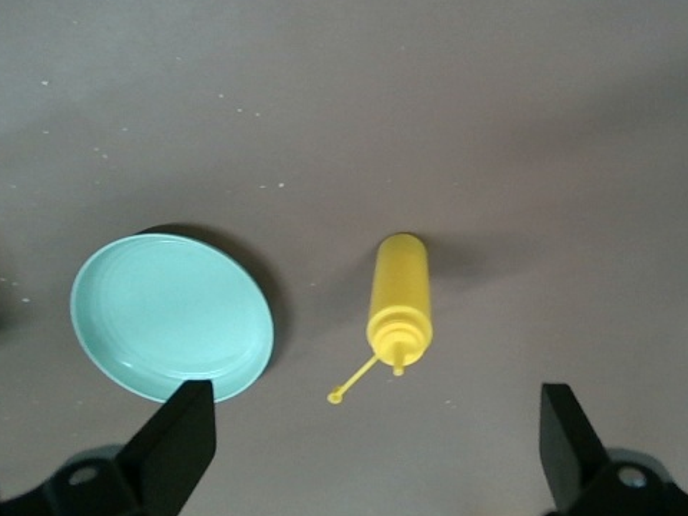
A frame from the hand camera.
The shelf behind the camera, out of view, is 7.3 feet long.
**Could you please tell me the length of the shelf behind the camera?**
The shelf is 7.3 feet long.

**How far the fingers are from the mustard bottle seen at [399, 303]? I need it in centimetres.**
25.1

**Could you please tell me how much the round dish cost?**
Sorry, the photo can't show that.

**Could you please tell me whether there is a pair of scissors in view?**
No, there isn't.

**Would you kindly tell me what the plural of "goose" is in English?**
The plural of "goose" is "geese".

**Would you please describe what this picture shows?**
A turquoise plate and a yellow squeeze bottle with a tethered cap rest on a plain grey-brown surface, with two dark gripper fingers at the bottom edge.

